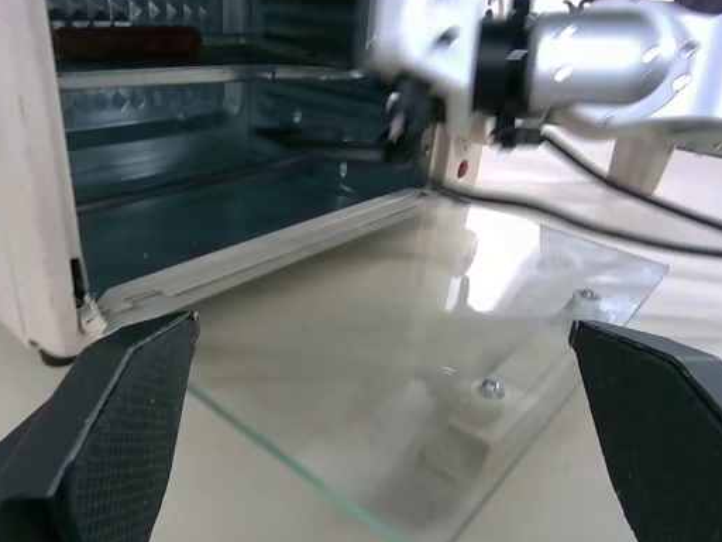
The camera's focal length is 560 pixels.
The camera depth at the spot at pixel (662, 410) is 7.5cm.
From the viewpoint of this photo, the spot at pixel (647, 366) is 7.9cm away.
The distance from the camera to the spot at pixel (395, 250) is 36.9cm.
Between the spot at pixel (162, 455) and the spot at pixel (712, 124), the object deeper in the scene is the spot at pixel (712, 124).
The depth of the spot at pixel (501, 17) is 23.5cm.
